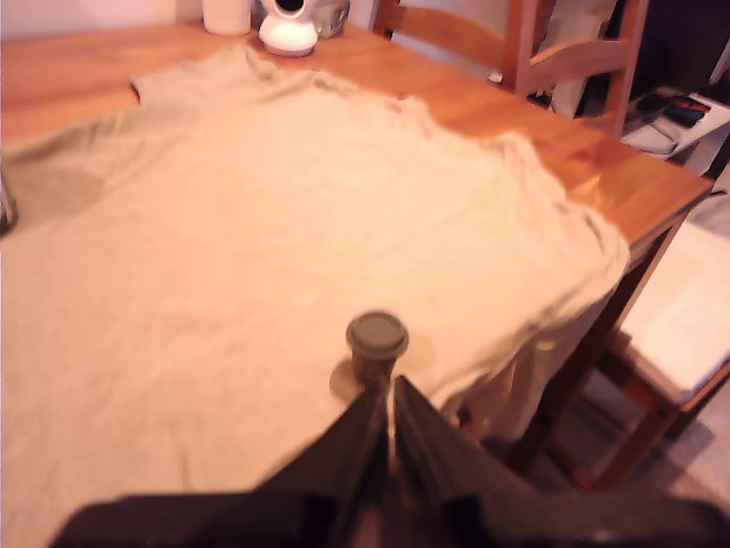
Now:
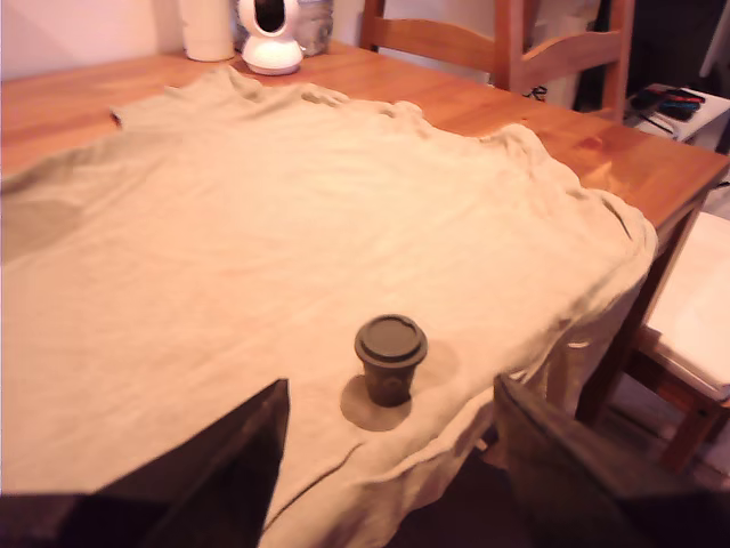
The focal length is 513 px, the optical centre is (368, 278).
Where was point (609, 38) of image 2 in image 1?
[617, 47]
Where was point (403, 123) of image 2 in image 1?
[408, 120]
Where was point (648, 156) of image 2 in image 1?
[634, 174]
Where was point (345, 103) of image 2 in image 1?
[355, 94]
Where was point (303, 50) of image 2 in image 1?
[319, 32]
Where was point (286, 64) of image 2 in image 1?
[301, 46]
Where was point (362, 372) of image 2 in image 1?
[350, 358]
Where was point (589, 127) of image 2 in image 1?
[584, 139]
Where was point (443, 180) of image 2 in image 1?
[440, 181]
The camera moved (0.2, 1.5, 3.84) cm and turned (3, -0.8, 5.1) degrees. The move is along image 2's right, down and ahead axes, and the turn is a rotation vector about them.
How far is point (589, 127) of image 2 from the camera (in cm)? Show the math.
In image 1: (584, 139)
Lens distortion: small
Corrected for the turn = (584, 139) rotated by (-3, 0.8, -5.1) degrees = (577, 148)
Disparity in y = 148 - 127 = 21 px
Pixels from centre = 148 - 278 = -130 px
Depth = (focal length * move down - pixels from centre * move ahead) / disparity = (513 * 1.5 - (-130) * 3.84) / 21 = (769.5 - (-499.2)) / 21 = 1268.7 / 21 = 60.4 cm
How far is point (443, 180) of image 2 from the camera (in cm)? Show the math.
In image 1: (440, 181)
Lens distortion: small
Corrected for the turn = (440, 181) rotated by (-3, 0.8, -5.1) degrees = (439, 202)
Disparity in y = 202 - 180 = 22 px
Pixels from centre = 202 - 278 = -76 px
Depth = (focal length * move down - pixels from centre * move ahead) / disparity = (513 * 1.5 - (-76) * 3.84) / 22 = (769.5 - (-291.84)) / 22 = 1061.34 / 22 = 48.2 cm
